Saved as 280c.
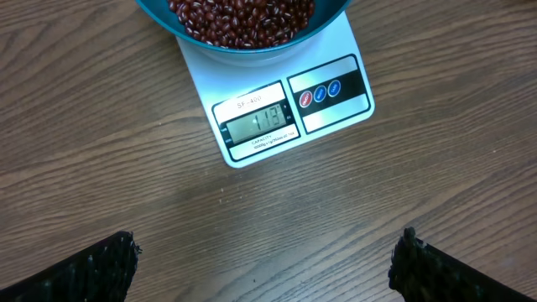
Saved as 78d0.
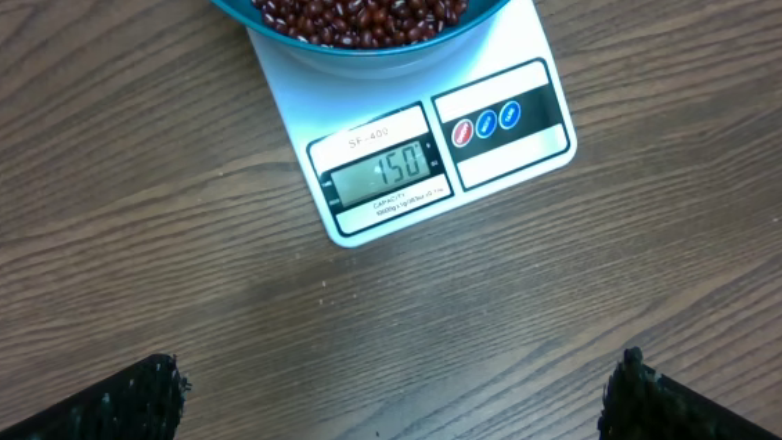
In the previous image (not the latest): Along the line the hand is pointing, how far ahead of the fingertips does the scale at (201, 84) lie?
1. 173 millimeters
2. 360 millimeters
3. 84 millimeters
1.
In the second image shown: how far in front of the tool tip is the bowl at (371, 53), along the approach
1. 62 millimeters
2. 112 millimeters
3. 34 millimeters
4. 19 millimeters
2.
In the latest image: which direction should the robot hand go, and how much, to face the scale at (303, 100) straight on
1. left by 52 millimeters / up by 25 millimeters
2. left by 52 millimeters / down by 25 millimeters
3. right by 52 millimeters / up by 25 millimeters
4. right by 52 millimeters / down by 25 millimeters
1.
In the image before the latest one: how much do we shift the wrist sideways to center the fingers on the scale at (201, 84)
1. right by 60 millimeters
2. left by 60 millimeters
2.
